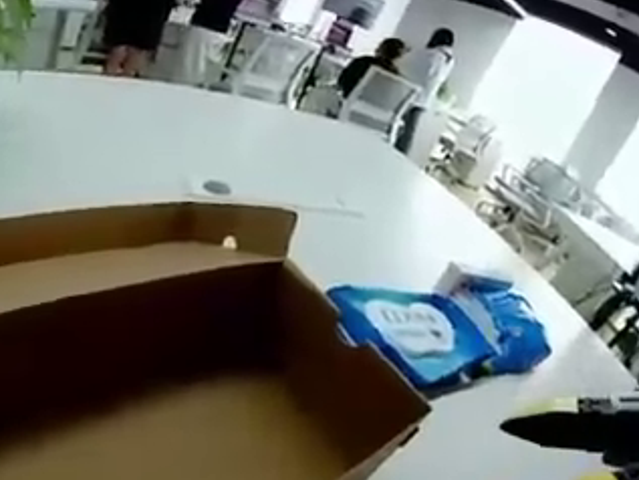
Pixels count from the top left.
The spot at x=132, y=366 lies at roughly 25.9 cm from the camera.
The spot at x=543, y=122 lies at roughly 463.0 cm from the camera.
The spot at x=373, y=249 lies at roughly 60.8 cm from the camera.
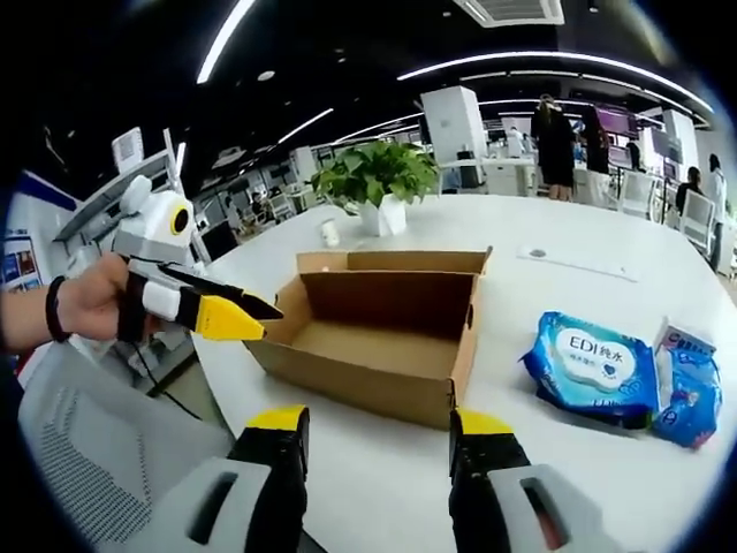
The spot at x=196, y=251 lies at roughly 174.3 cm from the camera.
The spot at x=303, y=203 lies at roughly 493.2 cm from the camera.
The spot at x=539, y=131 lies at roughly 169.4 cm from the camera.
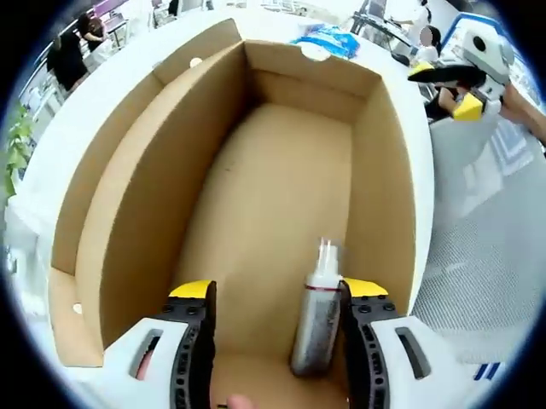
The spot at x=406, y=310 lies at roughly 6.4 cm from the camera.
The spot at x=150, y=272 lies at roughly 9.9 cm from the camera.
The spot at x=353, y=56 lies at roughly 32.8 cm from the camera.
